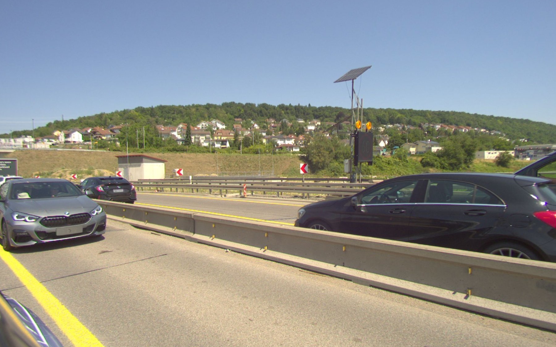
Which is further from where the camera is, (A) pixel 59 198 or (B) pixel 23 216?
(A) pixel 59 198

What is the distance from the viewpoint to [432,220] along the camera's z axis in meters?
4.19

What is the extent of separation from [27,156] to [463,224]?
10047cm

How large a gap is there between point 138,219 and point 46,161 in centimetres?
9080

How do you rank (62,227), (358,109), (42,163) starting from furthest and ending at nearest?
(42,163)
(358,109)
(62,227)

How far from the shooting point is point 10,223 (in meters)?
6.64

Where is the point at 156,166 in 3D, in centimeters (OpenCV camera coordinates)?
(-2062, -115, 5225)

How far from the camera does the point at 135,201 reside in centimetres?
1327

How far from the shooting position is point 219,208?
1372cm

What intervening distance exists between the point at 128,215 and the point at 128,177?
152 ft

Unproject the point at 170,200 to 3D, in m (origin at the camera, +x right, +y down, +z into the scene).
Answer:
(-6.59, 1.59, 18.81)

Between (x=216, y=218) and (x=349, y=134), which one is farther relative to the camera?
(x=349, y=134)

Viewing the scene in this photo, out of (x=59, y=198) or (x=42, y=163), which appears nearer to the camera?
(x=59, y=198)

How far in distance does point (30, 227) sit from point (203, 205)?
8349mm

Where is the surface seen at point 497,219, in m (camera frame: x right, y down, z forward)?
(2.63, 0.54, 3.71)

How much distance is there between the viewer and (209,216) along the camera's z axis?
36.5 ft

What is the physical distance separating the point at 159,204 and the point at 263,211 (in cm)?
695

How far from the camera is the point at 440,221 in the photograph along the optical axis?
4.08 meters

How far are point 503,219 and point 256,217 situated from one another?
7856mm

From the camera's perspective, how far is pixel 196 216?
36.0ft

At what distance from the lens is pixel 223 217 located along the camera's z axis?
10.7m

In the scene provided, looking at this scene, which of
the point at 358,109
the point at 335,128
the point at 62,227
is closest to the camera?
the point at 62,227

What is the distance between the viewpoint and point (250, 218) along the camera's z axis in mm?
10363
